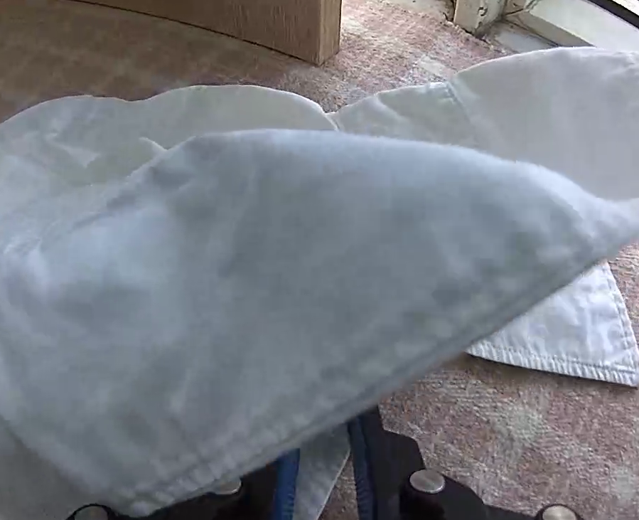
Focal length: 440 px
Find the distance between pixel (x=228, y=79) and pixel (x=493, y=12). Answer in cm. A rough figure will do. 14
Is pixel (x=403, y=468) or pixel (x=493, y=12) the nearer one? pixel (x=403, y=468)
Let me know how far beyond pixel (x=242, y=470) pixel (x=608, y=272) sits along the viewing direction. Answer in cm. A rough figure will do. 6
